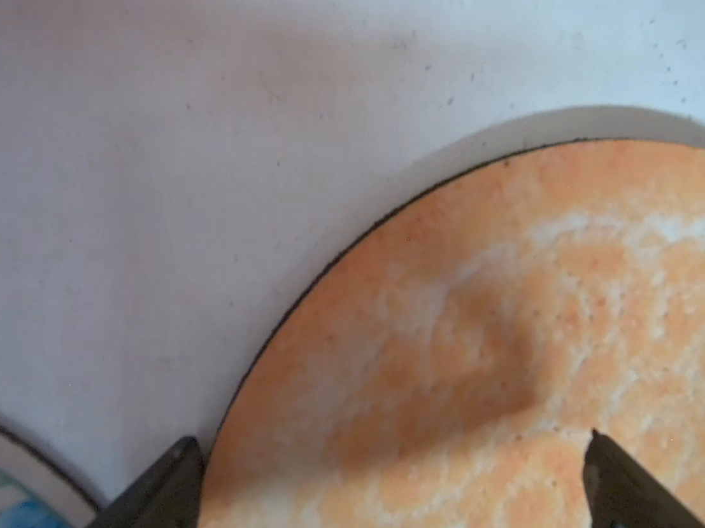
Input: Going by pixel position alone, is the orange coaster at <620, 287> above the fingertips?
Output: Yes.
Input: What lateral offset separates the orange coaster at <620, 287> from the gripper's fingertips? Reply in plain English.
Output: With respect to the gripper tips, the lateral displacement of the orange coaster at <620, 287> is 6.3cm right.
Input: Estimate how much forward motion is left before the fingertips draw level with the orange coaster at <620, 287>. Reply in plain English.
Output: Along the tool axis, the orange coaster at <620, 287> sits beyond the tool tip by 3.4cm.
